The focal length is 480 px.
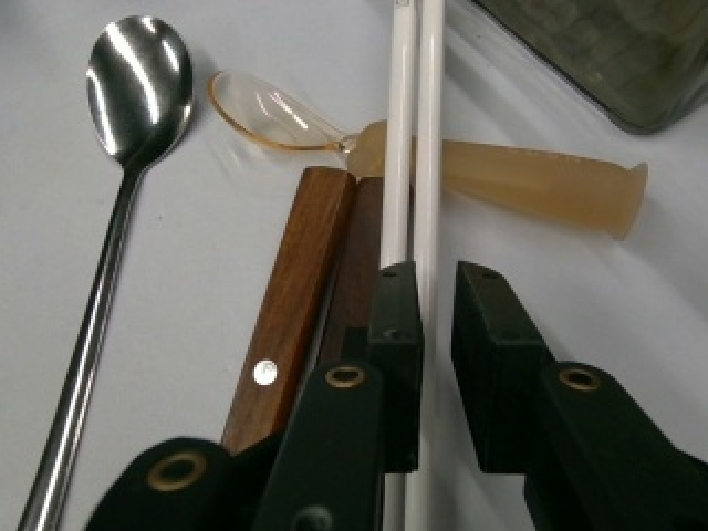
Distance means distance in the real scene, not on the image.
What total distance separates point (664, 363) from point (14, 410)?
0.165 m

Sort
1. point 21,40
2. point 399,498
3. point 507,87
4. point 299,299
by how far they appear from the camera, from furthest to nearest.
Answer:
point 21,40
point 507,87
point 299,299
point 399,498

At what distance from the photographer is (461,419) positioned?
95 mm

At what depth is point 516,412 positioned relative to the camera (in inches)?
2.75

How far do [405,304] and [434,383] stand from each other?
24 mm

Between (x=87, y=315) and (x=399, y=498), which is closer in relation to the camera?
(x=399, y=498)

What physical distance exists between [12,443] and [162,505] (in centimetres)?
10.2

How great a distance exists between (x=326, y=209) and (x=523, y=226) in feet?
0.183

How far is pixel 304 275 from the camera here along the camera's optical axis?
0.408 ft

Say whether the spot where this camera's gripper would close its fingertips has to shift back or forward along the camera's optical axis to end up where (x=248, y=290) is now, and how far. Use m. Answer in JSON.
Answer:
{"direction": "forward", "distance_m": 0.024}

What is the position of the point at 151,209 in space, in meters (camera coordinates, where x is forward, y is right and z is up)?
(0.154, -0.063, 0.018)

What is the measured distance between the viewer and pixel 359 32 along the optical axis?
17.8cm

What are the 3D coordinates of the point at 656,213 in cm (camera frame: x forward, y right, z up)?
(13.0, 8.6, 1.5)

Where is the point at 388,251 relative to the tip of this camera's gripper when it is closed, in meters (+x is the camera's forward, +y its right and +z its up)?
(-0.009, -0.009, 0.010)

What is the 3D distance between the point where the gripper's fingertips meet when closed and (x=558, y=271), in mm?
41

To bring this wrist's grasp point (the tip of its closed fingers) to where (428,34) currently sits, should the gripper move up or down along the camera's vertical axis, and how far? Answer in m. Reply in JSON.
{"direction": "up", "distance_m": 0.068}

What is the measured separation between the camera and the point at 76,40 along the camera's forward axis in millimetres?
199

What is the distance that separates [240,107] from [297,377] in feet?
0.325

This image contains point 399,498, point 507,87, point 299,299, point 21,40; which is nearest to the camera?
point 399,498

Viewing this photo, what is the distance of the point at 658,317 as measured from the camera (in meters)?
0.117

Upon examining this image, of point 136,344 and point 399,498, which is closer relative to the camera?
point 399,498

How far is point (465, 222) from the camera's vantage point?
0.137 meters

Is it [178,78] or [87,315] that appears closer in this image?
[87,315]

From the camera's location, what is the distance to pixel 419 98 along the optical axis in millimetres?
120

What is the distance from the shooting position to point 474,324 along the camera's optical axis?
0.259ft

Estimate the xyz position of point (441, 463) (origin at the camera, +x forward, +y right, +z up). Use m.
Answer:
(0.093, 0.017, -0.039)

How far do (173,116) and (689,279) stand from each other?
0.531ft
